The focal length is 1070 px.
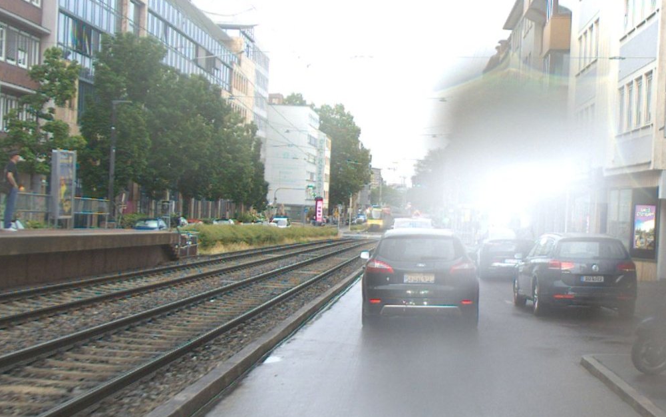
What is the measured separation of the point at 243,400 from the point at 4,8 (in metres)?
47.5

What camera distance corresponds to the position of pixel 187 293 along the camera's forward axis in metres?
22.5

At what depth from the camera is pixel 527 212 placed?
62.8 meters

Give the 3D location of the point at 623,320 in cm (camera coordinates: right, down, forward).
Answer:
(501, 183, 1828)

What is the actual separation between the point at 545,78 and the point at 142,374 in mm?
39160

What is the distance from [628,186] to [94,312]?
65.4 ft

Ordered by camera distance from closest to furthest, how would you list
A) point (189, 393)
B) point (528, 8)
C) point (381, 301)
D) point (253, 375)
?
point (189, 393)
point (253, 375)
point (381, 301)
point (528, 8)

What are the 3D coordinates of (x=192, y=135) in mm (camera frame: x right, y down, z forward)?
(-8768, -4331, 68184)

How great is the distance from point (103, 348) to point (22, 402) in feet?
12.2

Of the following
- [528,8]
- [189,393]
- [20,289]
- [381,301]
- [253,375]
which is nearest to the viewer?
[189,393]

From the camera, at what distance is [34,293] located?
2082cm

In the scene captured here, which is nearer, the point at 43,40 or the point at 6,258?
the point at 6,258

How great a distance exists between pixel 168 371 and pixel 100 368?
104 centimetres

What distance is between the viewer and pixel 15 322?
15.7m

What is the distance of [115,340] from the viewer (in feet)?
47.1

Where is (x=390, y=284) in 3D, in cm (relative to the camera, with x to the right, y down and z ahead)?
(83, 105, 1546)

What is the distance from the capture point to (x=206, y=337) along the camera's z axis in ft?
46.5

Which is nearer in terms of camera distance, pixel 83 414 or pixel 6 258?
pixel 83 414

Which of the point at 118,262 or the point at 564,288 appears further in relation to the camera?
the point at 118,262

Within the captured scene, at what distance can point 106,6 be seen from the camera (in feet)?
229

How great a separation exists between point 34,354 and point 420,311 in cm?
567

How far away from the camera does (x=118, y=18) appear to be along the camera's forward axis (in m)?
73.4

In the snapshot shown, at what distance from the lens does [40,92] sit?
48.8 metres
